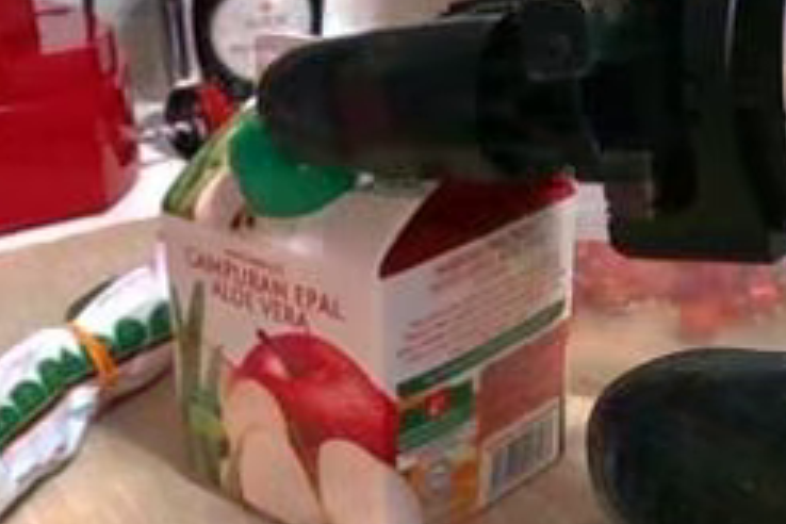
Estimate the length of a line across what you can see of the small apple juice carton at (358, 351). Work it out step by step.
Physical span ≈ 9.1 cm
Endpoints: (174, 310), (561, 397)
Span in the image = √((561 - 174)² + (397 - 310)²) = 397 px
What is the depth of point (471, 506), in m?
0.291
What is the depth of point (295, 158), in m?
0.265
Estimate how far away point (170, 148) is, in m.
0.610
